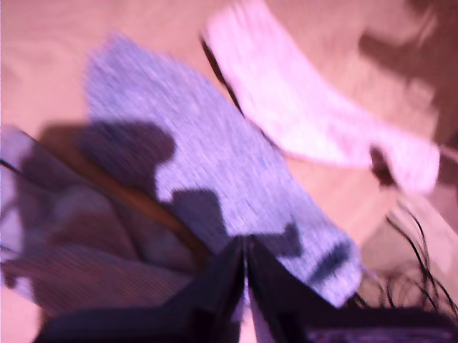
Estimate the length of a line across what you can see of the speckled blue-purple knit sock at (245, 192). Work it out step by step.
Actual size: about 21.9 cm
Opposite edges: (89, 73), (359, 279)
Size in pixels = sqrt((359 - 89)^2 + (279 - 73)^2) = 340 px
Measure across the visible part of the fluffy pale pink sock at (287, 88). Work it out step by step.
Actual size: about 23.6 cm
Opposite edges: (208, 22), (411, 191)
Size in pixels = sqrt((411 - 208)^2 + (191 - 22)^2) = 264 px
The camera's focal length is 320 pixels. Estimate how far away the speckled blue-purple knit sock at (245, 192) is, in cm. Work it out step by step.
Distance = focal length * actual size / size in pixels = 320 * 21.9 / 340 = 20.6 cm
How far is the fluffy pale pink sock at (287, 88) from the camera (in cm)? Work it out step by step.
Distance = focal length * actual size / size in pixels = 320 * 23.6 / 264 = 28.6 cm
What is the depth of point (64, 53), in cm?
24.5
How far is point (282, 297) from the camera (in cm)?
8.4
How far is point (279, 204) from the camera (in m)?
0.236
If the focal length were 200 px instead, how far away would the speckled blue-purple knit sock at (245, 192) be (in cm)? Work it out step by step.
Distance = focal length * actual size / size in pixels = 200 * 21.9 / 340 = 12.9 cm
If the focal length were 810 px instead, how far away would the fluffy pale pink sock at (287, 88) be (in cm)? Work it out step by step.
Distance = focal length * actual size / size in pixels = 810 * 23.6 / 264 = 72.4 cm
